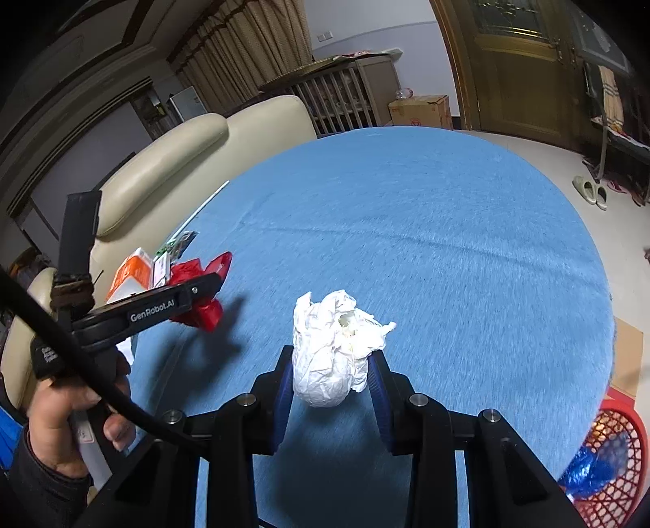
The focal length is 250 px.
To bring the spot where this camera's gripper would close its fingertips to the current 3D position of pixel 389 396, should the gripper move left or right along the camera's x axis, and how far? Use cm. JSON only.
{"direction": "right", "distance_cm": 1.9}

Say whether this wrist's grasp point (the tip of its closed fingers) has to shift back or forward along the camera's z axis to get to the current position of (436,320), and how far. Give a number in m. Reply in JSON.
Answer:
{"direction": "forward", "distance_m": 0.063}

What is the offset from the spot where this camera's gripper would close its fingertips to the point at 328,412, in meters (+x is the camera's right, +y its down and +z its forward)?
(-0.001, 0.060, 0.046)

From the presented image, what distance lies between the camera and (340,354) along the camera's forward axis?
0.377ft

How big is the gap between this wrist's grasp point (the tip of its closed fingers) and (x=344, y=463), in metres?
0.09

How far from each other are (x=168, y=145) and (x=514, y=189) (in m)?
0.78

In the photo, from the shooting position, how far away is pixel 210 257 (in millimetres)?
399

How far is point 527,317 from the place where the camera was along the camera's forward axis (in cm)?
15.8

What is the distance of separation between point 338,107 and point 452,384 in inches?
88.38

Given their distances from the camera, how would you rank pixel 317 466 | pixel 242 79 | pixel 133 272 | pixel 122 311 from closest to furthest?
pixel 122 311 < pixel 317 466 < pixel 133 272 < pixel 242 79

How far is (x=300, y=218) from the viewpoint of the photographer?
1.207ft

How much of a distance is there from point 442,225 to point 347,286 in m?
0.13

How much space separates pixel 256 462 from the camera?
161mm

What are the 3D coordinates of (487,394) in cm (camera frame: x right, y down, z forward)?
(11.2, 7.6, 13.9)

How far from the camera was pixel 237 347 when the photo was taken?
0.813 ft

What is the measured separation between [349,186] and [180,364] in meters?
0.36

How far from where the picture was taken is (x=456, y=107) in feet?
5.41

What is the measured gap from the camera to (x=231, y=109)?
297.4cm

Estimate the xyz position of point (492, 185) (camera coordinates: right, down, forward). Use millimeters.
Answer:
(228, -141, 272)

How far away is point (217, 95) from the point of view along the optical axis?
2808 mm

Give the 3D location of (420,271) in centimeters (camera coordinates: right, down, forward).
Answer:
(8.7, -1.4, 22.9)

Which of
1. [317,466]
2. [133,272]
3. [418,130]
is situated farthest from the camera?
[418,130]

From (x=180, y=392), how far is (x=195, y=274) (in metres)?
0.14

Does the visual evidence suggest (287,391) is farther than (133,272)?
No

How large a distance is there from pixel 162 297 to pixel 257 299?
15.0cm

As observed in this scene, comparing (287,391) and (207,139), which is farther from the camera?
(207,139)
